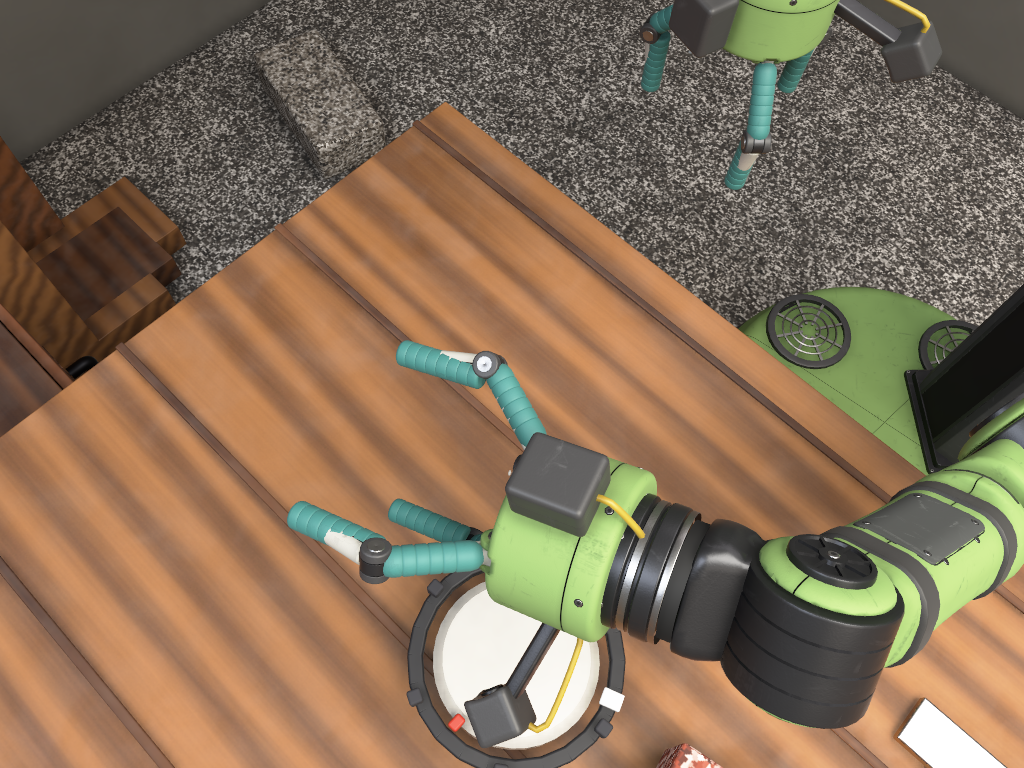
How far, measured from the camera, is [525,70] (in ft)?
6.478

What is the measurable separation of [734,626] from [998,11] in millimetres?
1946

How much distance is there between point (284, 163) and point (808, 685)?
170.4 centimetres

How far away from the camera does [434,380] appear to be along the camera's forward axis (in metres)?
0.778

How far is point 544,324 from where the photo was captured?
31.72 inches

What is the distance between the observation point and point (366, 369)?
0.780 m

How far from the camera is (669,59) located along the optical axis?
6.576ft

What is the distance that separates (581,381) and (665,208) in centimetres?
113.4

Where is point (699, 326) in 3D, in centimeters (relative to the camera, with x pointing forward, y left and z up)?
(81.1, -17.2, 5.3)

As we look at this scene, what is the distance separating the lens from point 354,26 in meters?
2.013

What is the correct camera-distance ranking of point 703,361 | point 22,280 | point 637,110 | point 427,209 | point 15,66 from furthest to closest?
point 637,110 → point 15,66 → point 22,280 → point 427,209 → point 703,361

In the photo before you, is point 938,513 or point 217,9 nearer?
point 938,513

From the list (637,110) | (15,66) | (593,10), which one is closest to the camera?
(15,66)

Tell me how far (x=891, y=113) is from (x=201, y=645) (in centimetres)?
186.0

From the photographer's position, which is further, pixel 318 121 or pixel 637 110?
pixel 637 110

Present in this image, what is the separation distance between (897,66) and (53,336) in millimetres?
1399

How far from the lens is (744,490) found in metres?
0.744

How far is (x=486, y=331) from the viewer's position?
0.800 meters

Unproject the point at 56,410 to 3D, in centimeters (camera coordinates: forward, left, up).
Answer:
(75.3, 38.9, -2.3)

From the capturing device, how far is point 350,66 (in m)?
1.961

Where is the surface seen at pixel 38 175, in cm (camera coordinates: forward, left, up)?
(180.5, 96.9, 42.6)

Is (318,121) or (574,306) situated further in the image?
(318,121)

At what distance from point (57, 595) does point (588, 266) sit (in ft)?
1.734
